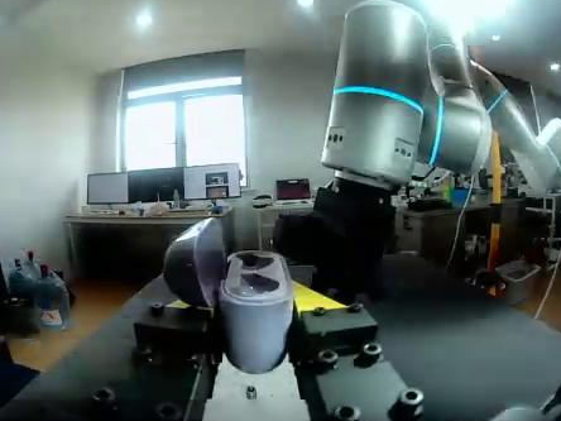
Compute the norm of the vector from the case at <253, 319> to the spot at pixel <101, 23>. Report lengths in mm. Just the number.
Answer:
2765
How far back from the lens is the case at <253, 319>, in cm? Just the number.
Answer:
8.5
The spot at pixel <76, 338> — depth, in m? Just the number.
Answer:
1.224
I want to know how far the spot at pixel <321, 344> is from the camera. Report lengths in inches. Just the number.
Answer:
3.1
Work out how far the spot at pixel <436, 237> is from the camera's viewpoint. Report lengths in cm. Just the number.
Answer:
139.0
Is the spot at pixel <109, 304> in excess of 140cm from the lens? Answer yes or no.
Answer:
Yes
